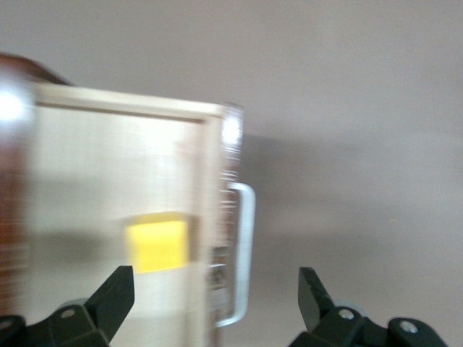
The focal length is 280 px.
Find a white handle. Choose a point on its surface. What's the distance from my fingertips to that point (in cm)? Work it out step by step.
Where the fingertips would meet: pixel (216, 282), depth ≈ 16.4 cm
White handle: pixel (244, 191), depth ≈ 46.2 cm
Forward = object depth - fingertip depth = 46.2 - 16.4 = 29.8 cm
Right of the fingertips ≈ 2.9 cm
Down from the fingertips ≈ -3.8 cm
Straight-line distance = √(forward² + right² + down²) = √(29.8² + 2.9² + (-3.8)²) = 30.2 cm
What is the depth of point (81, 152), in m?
0.227
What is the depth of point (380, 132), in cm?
49.7
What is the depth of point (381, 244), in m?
0.515
